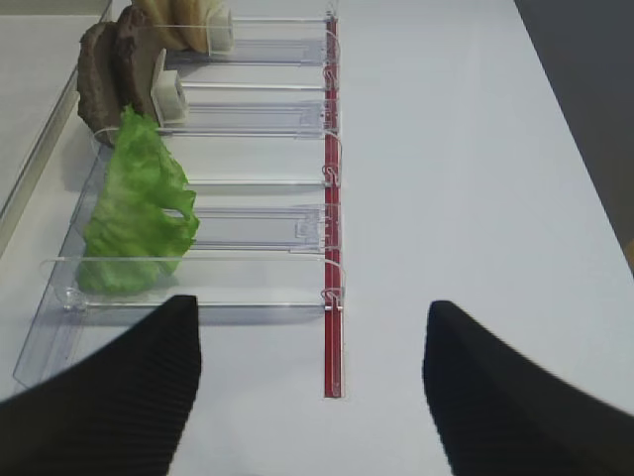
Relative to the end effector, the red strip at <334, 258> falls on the right.
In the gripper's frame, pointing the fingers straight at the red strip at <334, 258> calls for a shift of 1.2 centimetres right and 7.8 centimetres down.
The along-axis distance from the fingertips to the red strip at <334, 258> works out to 19.9 centimetres.
